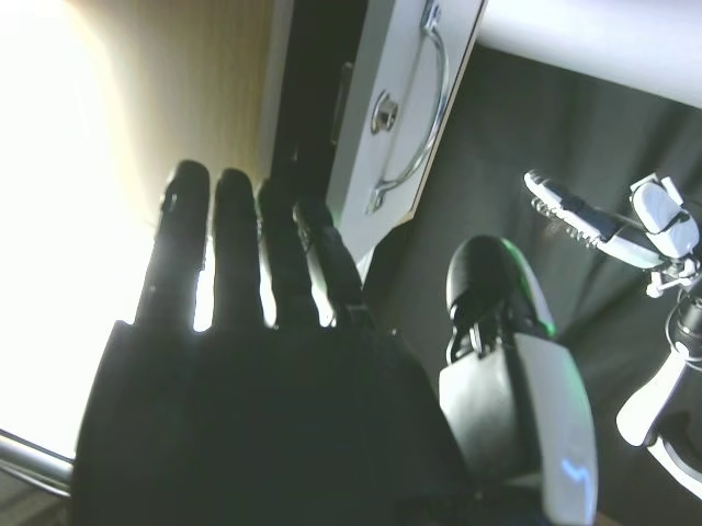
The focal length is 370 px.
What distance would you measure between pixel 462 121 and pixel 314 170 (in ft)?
3.11

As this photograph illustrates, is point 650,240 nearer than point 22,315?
No

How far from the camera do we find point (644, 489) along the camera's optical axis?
3.382 ft

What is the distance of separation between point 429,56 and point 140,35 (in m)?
0.17

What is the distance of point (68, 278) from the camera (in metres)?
0.29

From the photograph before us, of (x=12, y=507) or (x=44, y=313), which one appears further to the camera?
(x=12, y=507)

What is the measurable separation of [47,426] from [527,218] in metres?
1.04

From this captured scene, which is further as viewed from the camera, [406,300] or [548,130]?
[406,300]

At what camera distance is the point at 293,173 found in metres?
0.21

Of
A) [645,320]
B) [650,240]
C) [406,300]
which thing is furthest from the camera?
[406,300]

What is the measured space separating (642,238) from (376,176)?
401 mm

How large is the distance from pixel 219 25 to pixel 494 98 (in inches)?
37.11

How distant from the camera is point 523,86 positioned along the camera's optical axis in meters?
0.90

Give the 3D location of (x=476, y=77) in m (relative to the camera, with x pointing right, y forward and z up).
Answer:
(0.301, 0.953, 0.561)

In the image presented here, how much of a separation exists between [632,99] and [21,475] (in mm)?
1169

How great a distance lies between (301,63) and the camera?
17.9 centimetres

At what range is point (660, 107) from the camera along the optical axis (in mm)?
765

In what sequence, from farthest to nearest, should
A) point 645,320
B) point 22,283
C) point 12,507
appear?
point 12,507
point 645,320
point 22,283

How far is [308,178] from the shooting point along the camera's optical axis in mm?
205

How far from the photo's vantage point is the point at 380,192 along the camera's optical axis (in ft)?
0.86

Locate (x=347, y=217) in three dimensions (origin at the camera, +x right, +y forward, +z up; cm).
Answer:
(-0.9, 22.2, 4.4)

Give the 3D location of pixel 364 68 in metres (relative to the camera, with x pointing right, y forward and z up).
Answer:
(0.001, 0.170, 0.104)

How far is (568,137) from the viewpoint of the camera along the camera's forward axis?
2.887 feet
